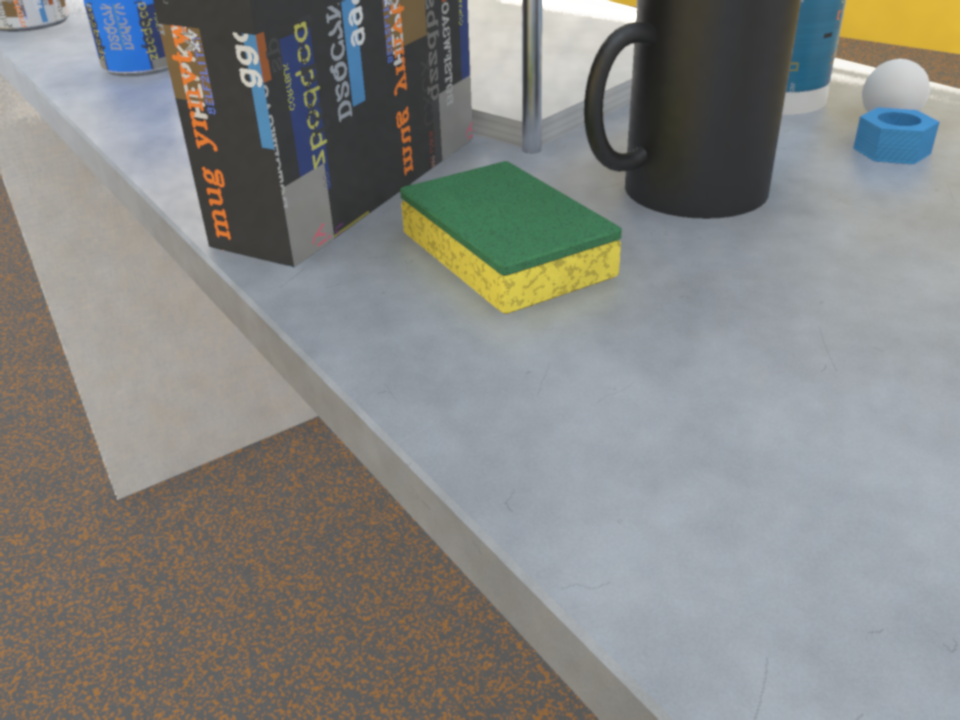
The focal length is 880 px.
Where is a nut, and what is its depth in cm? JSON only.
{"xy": [896, 135], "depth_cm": 51.7}
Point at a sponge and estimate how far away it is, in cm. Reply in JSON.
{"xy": [511, 235], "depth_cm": 40.4}
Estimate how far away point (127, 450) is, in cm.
134.7
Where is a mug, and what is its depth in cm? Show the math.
Position in the image: (698, 103)
Opposite edges: (586, 83), (781, 115)
Size in pixels = sqrt((781 - 586)^2 + (115 - 83)^2) = 198 px
True size ≈ 10.4 cm
Depth = focal length * true size / size in pixels = 880 * 10.4 / 198 = 46.2 cm
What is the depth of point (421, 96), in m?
0.51
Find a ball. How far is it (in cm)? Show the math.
Position in the image: (896, 86)
Opposite edges: (895, 60), (896, 108)
Size in pixels = sqrt((896 - 895)^2 + (108 - 60)^2) = 48 px
True size ≈ 3.0 cm
Depth = focal length * true size / size in pixels = 880 * 3.0 / 48 = 55.0 cm
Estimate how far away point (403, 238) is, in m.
0.46
